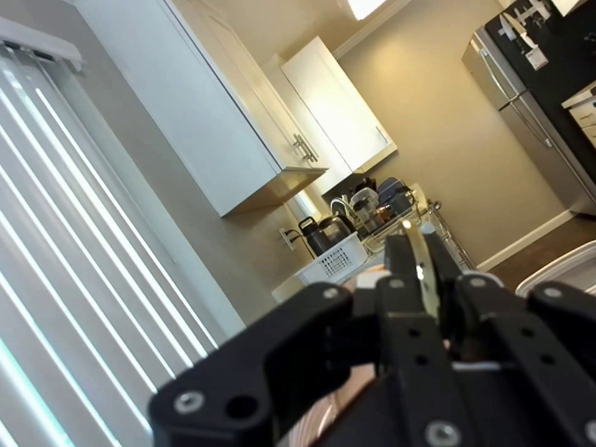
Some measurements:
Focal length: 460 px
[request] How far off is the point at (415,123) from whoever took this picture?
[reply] 4192 millimetres
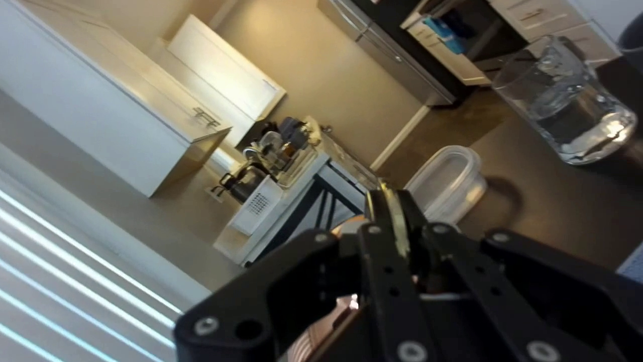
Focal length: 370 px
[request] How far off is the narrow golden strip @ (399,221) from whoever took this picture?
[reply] 142 millimetres
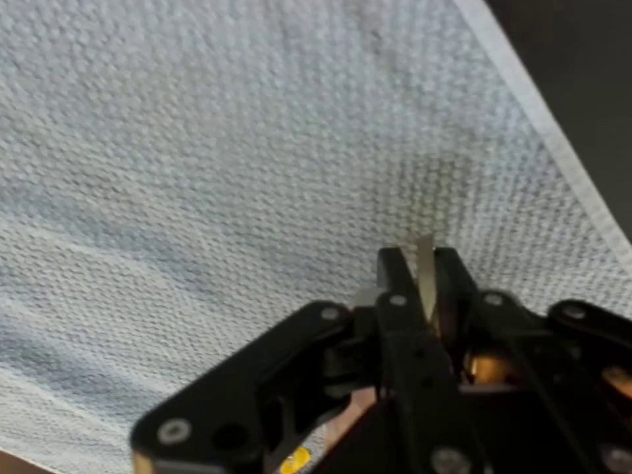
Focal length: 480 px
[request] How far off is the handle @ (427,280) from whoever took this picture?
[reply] 164 millimetres
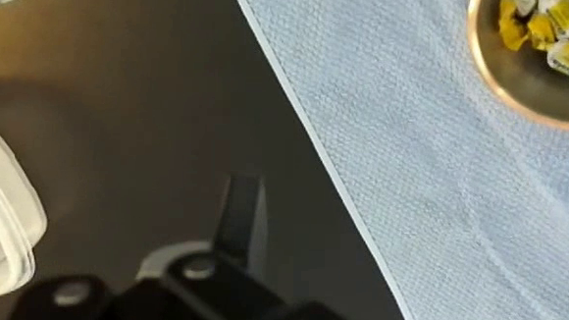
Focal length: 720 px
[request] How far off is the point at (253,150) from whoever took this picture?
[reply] 498 millimetres
